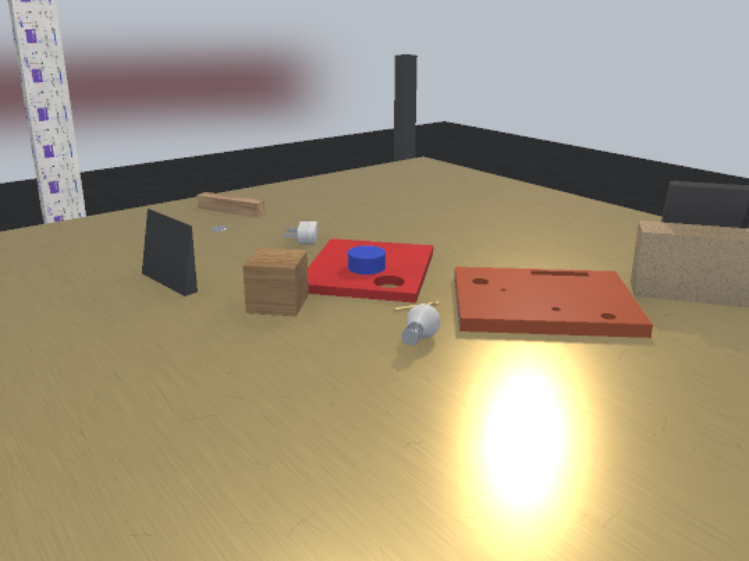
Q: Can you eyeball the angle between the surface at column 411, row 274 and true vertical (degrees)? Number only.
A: 89
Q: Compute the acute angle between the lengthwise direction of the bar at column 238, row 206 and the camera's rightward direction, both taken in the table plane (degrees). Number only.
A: 25
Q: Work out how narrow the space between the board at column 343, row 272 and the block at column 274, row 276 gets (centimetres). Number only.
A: 0.5
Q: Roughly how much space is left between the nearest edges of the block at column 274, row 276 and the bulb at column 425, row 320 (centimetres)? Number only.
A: 11.8
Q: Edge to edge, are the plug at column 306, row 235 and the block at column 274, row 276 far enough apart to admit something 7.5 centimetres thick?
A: Yes.
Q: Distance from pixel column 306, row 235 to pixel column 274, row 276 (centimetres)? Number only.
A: 21.4
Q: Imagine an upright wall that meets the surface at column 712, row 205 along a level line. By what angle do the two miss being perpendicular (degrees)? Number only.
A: 74
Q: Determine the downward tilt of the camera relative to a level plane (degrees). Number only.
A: 23
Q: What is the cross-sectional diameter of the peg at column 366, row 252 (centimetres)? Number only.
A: 4.5
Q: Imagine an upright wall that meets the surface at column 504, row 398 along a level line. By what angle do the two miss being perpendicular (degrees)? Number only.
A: 0
